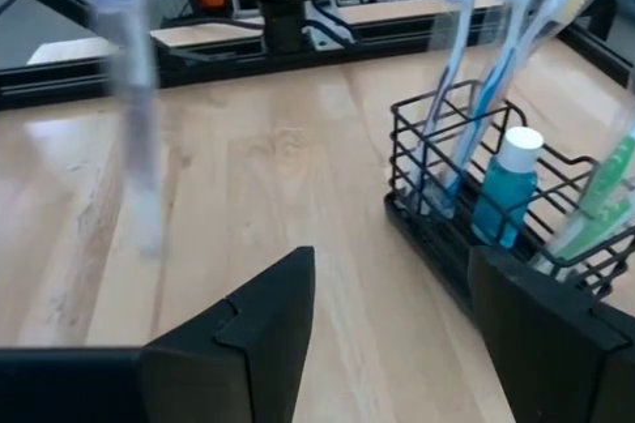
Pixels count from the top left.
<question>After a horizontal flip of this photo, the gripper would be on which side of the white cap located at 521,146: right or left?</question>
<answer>right</answer>
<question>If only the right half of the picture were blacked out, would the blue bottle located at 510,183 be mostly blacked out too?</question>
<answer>yes</answer>
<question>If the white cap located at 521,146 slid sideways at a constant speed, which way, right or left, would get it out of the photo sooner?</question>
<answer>right</answer>
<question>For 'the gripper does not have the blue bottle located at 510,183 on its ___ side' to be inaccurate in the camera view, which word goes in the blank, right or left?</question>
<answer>right</answer>
